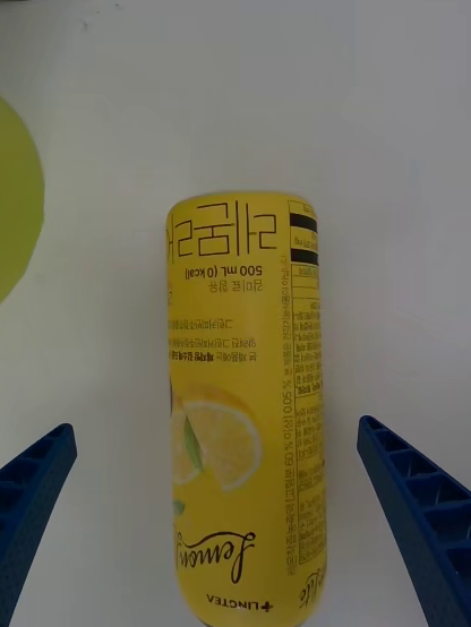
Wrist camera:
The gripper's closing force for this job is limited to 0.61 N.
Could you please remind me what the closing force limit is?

0.61 N

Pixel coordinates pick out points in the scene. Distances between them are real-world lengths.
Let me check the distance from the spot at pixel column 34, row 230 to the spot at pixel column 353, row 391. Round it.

about 19 centimetres

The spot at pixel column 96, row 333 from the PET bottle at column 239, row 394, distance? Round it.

about 11 centimetres

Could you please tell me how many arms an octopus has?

Eight arms

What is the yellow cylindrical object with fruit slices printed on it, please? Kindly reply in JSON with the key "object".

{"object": "drink container"}

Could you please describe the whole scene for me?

A yellow cylindrical item with Korean and English printing lies between two blue gripper fingers, with its text upside down in this view. The surface around it is pale and mostly bare. Part of a rounded yellow-green object shows at the left edge.

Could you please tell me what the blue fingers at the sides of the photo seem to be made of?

They seem to be made of plastic.

